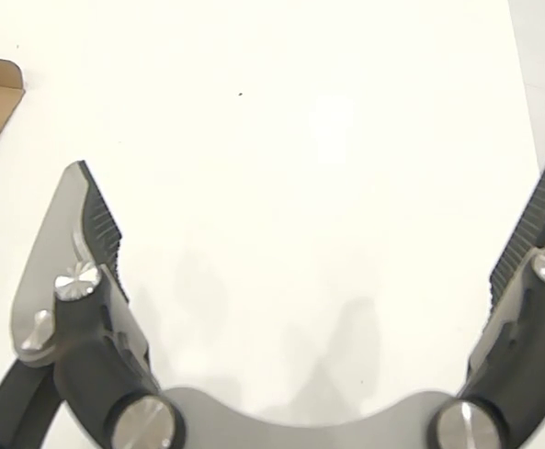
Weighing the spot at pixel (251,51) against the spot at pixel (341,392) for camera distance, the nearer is the spot at pixel (341,392).
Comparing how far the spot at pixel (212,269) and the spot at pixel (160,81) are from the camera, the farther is the spot at pixel (160,81).
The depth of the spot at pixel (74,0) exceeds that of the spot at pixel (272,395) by 4.4 in.
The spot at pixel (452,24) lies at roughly 15.0 in from the camera.
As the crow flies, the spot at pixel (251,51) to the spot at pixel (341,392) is 9.9 in.
